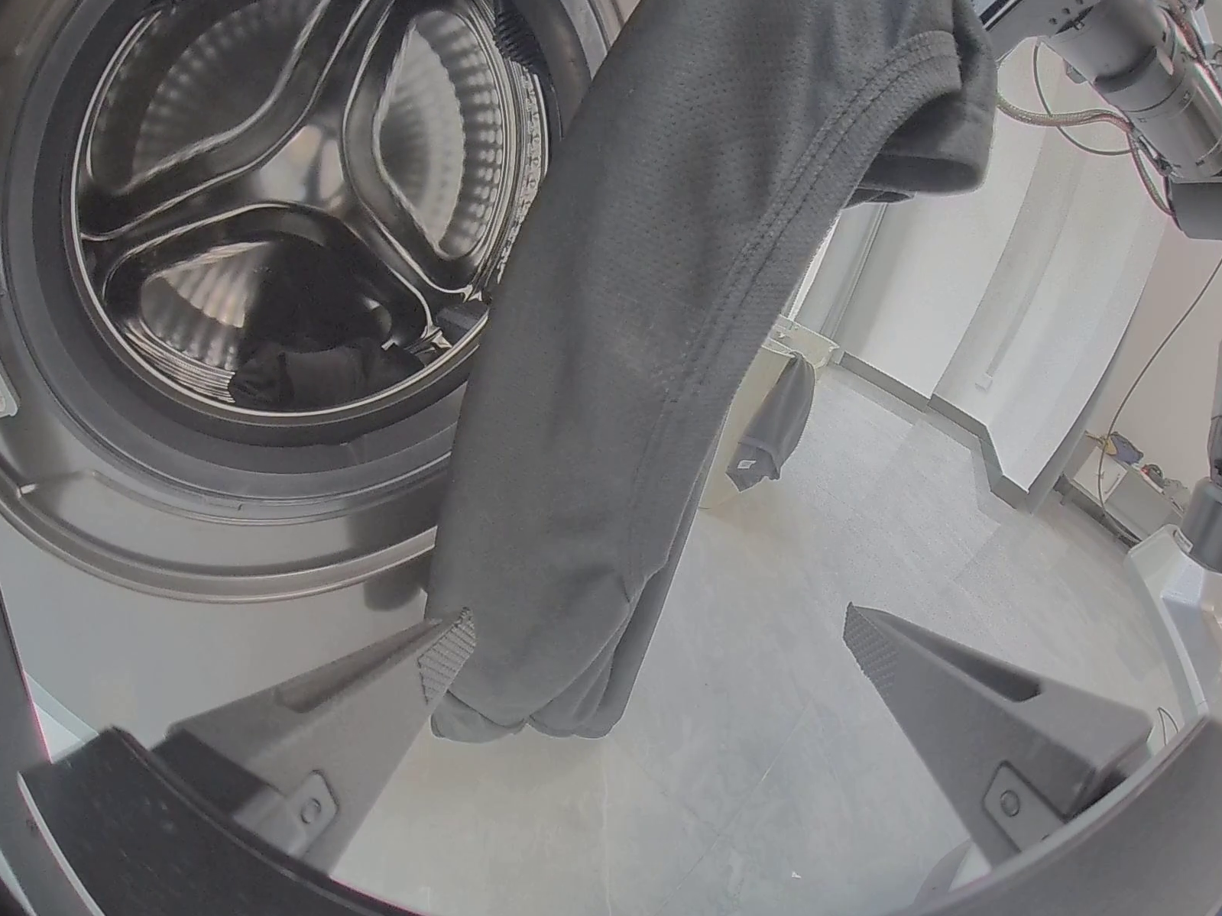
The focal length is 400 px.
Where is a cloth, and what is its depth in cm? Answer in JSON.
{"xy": [776, 429], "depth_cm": 62.2}
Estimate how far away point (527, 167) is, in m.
0.422
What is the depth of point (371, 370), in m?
0.312
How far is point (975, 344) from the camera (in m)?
1.899
